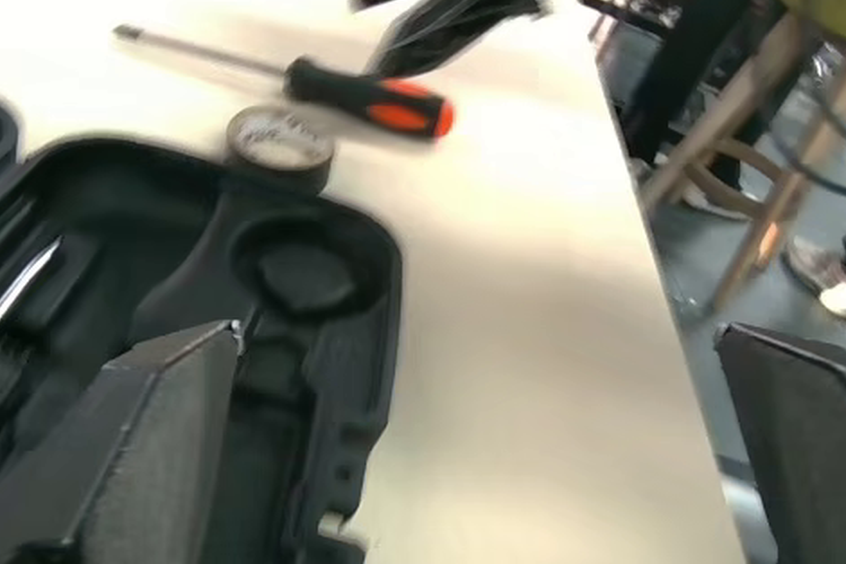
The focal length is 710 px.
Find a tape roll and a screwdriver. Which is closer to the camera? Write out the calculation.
Tape roll: pixel (273, 144), depth ≈ 30.2 cm
Screwdriver: pixel (401, 108), depth ≈ 35.3 cm
Depths: 30.2 < 35.3
Answer: tape roll
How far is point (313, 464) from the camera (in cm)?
19.9
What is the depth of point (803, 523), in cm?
8.1
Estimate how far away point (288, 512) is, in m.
0.192
